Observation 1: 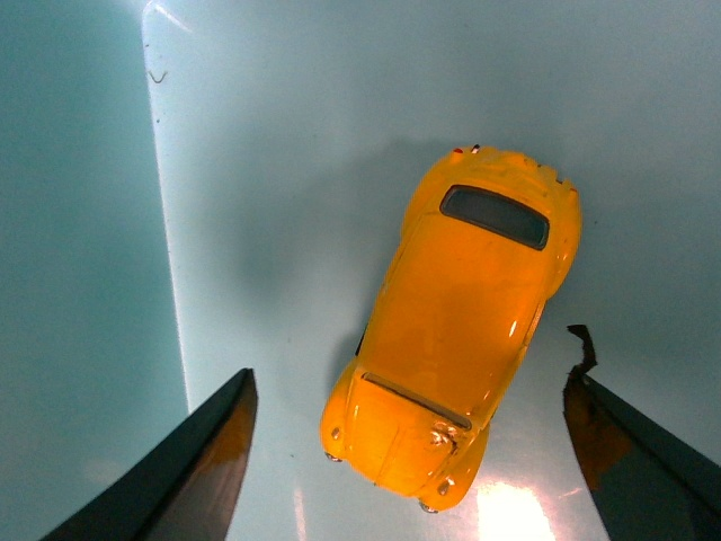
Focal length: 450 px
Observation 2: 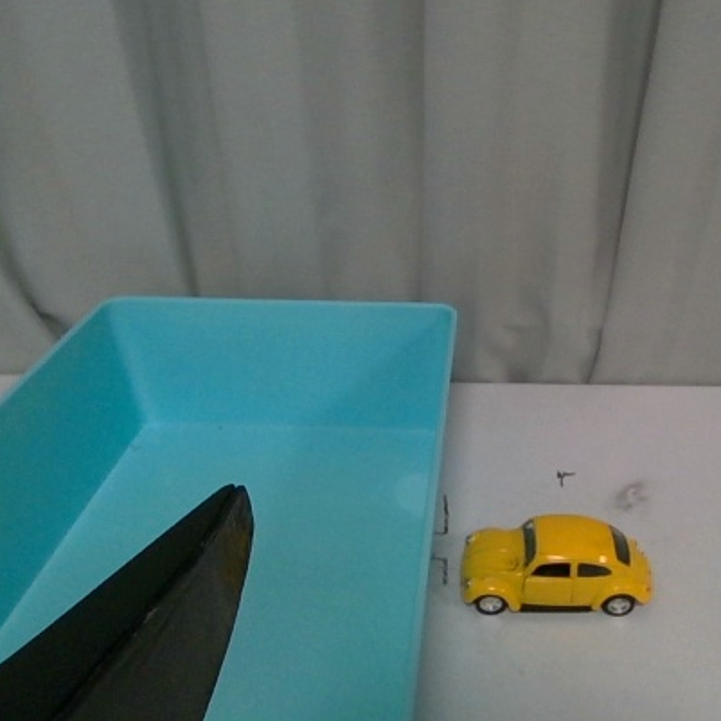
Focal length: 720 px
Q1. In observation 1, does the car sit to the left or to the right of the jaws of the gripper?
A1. Right.

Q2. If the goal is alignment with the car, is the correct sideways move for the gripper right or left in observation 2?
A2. Right.

